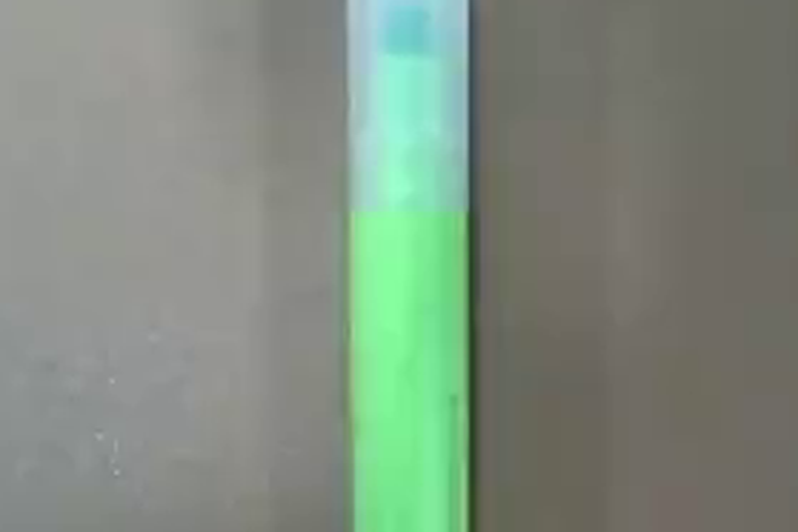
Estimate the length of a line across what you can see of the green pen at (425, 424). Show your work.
True size ≈ 1.6 cm
Edge pixels: (347, 424), (470, 424)
Size in the image = 470 - 347 = 123 px
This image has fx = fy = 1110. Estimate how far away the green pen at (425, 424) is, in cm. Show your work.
Distance from the camera = focal length × true size / size in the image = 1110 × 1.6 / 123 = 14.4 cm
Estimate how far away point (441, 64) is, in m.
0.14
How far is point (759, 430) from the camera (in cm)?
15.6
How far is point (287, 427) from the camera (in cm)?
15.3
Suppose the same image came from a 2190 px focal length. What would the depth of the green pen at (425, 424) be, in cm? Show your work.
Distance from the camera = focal length × true size / size in the image = 2190 × 1.6 / 123 = 28.5 cm
